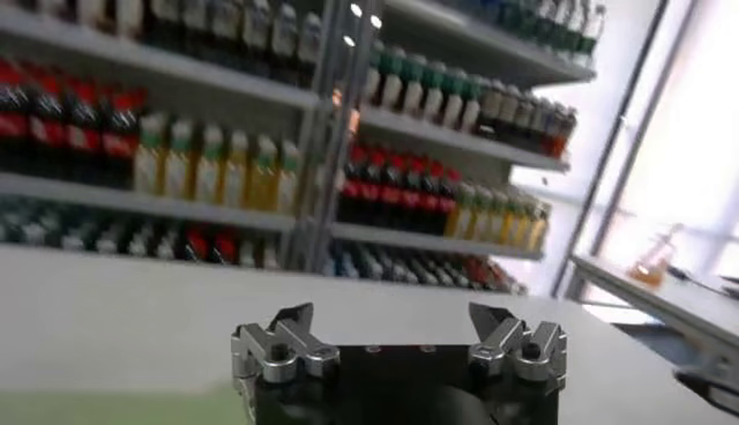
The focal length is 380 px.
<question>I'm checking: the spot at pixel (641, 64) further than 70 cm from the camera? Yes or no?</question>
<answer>Yes.</answer>
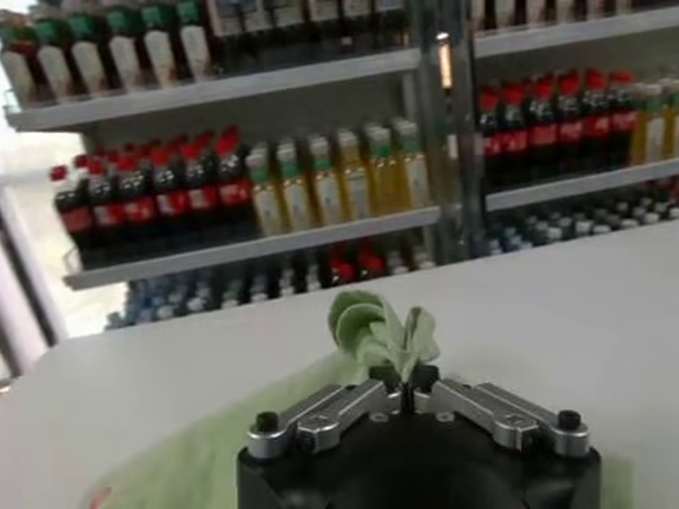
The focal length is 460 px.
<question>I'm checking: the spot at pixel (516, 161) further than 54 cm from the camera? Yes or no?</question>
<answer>Yes.</answer>
